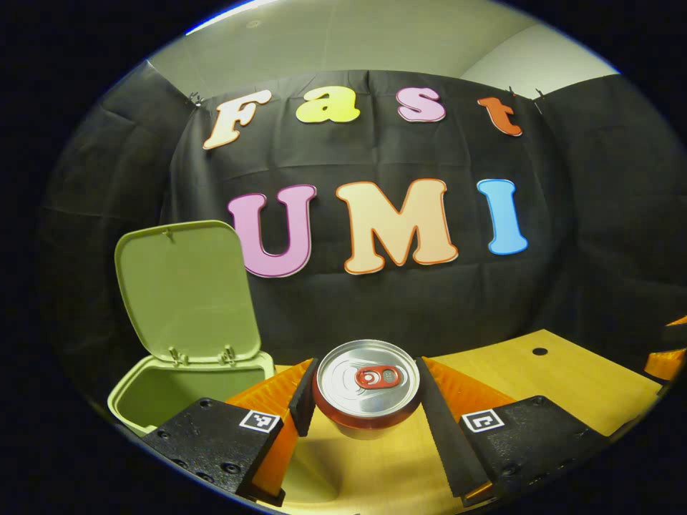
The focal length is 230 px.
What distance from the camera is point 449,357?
55.6 cm

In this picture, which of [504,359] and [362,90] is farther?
[362,90]

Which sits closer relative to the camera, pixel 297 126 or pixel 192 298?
pixel 192 298

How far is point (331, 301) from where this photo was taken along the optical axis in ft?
2.123

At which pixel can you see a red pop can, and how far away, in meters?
(366, 389), 0.101 meters

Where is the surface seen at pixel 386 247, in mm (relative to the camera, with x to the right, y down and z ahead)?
(121, -33, 624)

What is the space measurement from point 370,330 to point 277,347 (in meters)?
0.321

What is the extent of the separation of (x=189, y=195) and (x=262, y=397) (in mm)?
869

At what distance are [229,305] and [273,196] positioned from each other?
0.494 metres

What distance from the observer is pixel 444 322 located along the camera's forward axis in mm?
629

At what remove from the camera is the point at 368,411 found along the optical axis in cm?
9.0

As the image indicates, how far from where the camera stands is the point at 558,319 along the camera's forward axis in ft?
1.573

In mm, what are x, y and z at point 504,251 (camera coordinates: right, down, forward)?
(492, -23, 567)

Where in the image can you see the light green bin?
[161,389]

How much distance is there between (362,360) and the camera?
116 millimetres

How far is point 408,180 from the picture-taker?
2.034 feet

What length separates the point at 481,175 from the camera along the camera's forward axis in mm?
578

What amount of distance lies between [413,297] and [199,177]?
2.900ft

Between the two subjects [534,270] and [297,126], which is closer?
[534,270]
